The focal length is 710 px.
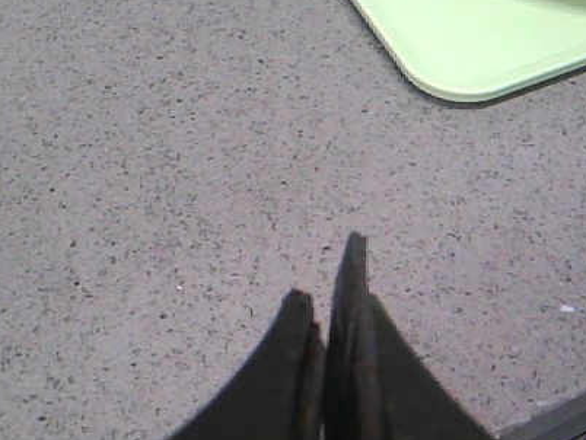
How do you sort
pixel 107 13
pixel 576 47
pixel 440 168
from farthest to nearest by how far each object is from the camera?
pixel 107 13, pixel 576 47, pixel 440 168

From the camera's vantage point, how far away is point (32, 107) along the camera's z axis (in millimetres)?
360

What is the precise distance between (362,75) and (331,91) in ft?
0.064

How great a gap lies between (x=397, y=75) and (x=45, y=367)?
211 millimetres

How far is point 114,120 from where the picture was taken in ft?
1.159

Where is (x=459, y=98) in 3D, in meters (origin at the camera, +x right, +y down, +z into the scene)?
(0.081, -0.059, 0.342)

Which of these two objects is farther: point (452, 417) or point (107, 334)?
point (107, 334)

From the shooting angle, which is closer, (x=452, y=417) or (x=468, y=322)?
(x=452, y=417)

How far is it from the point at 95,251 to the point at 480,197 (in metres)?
0.169

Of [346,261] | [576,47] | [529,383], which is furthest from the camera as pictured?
[576,47]

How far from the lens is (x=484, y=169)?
32.5 cm

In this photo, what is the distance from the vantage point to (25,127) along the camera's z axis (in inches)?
13.90

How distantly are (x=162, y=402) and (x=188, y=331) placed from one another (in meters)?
0.029

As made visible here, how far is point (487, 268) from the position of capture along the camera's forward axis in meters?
0.297

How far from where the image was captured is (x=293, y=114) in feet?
1.147

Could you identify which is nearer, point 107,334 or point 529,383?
point 529,383

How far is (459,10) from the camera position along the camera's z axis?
0.382 meters

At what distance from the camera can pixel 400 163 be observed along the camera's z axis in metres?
0.329

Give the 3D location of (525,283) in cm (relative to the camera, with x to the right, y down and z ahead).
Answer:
(9.6, 2.6, 29.2)

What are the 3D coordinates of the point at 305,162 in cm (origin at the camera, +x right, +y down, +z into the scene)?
(0.6, -2.7, 33.3)

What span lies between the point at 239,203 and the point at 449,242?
9.4cm

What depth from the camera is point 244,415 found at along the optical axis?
8.2 cm

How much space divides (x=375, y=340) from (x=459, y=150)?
0.246 metres
